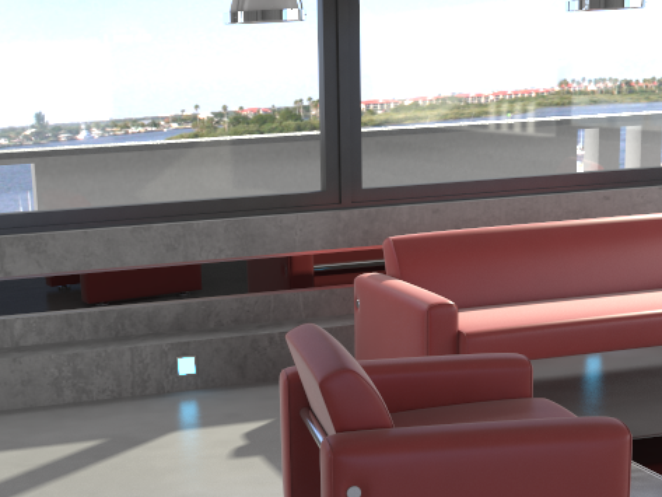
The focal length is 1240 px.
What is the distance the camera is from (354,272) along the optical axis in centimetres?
799

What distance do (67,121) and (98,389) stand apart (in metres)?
1.61

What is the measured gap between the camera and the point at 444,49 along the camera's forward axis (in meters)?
8.16

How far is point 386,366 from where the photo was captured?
5.10 meters

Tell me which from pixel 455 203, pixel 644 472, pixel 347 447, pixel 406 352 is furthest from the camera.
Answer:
pixel 455 203

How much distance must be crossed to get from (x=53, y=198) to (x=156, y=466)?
217 centimetres

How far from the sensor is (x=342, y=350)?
4.46 meters

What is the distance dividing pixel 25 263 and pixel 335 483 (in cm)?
373

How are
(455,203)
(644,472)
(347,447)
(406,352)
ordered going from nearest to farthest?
(347,447) → (644,472) → (406,352) → (455,203)

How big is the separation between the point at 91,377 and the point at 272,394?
1065 mm

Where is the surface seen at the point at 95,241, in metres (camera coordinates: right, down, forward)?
(-1.41, -0.05, 7.38)

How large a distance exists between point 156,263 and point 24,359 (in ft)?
3.37

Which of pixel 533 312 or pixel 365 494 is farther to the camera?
pixel 533 312

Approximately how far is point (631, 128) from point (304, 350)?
4800 mm

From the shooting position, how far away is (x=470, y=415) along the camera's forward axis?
4934mm

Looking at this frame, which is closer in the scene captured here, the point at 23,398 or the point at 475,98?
the point at 23,398

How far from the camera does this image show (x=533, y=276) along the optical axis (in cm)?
743

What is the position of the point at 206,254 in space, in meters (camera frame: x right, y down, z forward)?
(-0.77, 0.03, 7.63)

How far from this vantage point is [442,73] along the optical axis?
818 centimetres

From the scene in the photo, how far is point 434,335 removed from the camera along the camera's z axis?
6.42m

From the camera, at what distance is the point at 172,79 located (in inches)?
298

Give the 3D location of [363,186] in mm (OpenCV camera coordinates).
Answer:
(200, -389, 8097)

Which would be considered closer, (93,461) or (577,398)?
(93,461)
